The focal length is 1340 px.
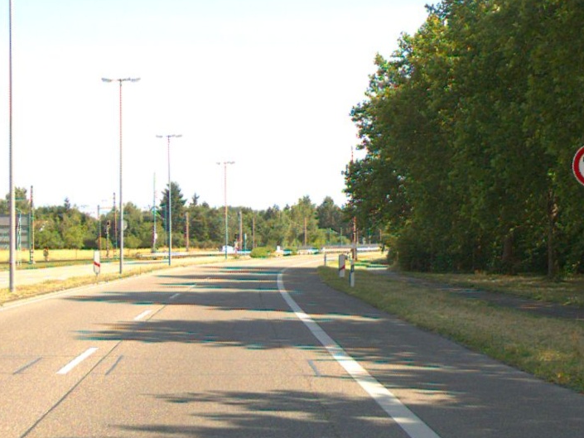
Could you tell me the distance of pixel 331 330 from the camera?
25.3m

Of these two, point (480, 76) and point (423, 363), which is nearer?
point (423, 363)

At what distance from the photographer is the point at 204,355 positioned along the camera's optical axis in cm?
1917

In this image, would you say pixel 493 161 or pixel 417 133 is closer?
pixel 493 161

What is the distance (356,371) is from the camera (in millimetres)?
16887

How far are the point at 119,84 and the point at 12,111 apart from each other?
31.9m

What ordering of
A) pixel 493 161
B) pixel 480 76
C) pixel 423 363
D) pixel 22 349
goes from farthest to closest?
pixel 480 76
pixel 493 161
pixel 22 349
pixel 423 363

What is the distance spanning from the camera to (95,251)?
2410 inches

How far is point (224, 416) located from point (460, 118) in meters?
49.0

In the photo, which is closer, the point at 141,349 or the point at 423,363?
the point at 423,363

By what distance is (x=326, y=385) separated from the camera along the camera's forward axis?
15.1 meters

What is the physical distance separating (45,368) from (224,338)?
20.2 ft

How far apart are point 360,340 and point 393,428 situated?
11020 millimetres

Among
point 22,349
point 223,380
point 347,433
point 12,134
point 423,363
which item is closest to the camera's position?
point 347,433

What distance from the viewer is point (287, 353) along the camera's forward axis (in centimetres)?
1958

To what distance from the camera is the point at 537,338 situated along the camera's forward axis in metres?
22.8

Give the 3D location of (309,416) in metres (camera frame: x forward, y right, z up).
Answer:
(12.21, 0.16, -1.73)

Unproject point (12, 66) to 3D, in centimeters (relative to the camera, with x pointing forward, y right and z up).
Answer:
(4092, -857, 446)

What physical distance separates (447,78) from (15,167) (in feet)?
61.0

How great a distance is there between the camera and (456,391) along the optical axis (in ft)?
48.7

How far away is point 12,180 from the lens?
40667 millimetres

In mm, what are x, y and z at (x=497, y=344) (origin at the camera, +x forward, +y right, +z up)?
(20902, 3202, -1877)

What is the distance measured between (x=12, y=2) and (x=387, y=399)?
3004 centimetres
